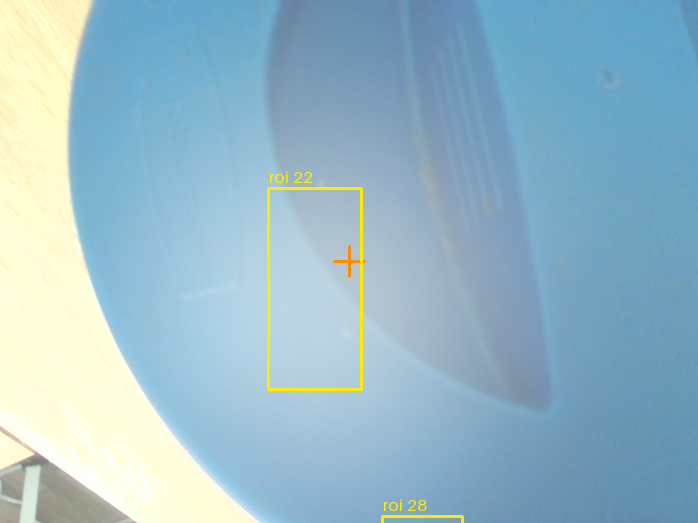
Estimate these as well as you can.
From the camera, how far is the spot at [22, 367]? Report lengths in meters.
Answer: 0.435 m
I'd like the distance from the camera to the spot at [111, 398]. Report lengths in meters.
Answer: 0.480 m
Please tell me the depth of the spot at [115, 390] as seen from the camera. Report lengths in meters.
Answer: 0.475 m
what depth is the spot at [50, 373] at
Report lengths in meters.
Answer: 0.446 m
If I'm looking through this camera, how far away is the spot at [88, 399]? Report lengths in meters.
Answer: 0.476 m
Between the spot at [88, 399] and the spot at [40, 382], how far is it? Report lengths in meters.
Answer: 0.037 m
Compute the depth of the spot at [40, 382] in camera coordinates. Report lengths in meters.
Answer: 0.451 m
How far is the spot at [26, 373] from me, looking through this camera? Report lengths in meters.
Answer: 0.440 m
